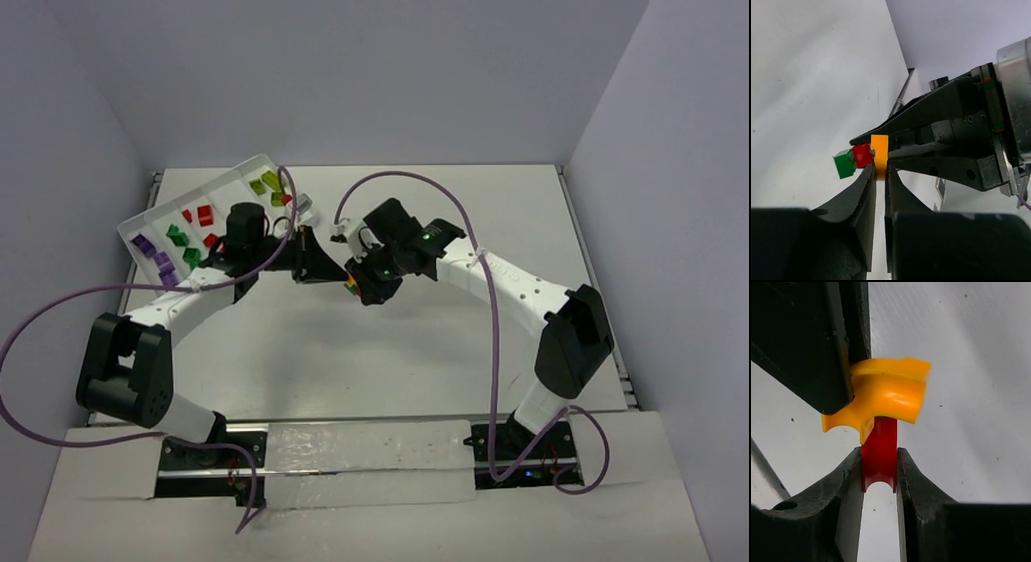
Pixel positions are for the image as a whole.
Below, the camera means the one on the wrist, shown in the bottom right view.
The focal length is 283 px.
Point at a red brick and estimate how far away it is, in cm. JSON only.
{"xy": [880, 452], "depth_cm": 12.4}
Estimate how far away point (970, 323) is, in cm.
25.4
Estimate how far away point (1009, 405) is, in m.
0.267
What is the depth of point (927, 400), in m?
0.281
